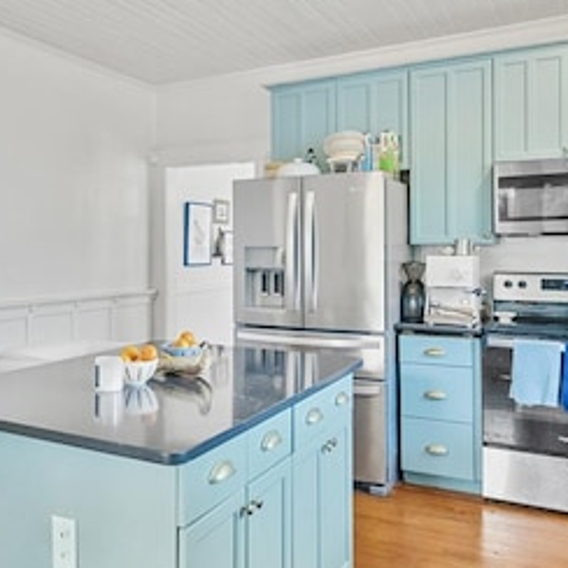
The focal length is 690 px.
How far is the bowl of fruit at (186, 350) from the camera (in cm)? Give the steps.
Edge pixels: (158, 352), (208, 352)
Real size ≈ 16.9 cm
Size in pixels = 208 − 158 = 50 px
Depth = focal length × real size / size in pixels = 690 × 16.9 / 50 = 233.2 cm
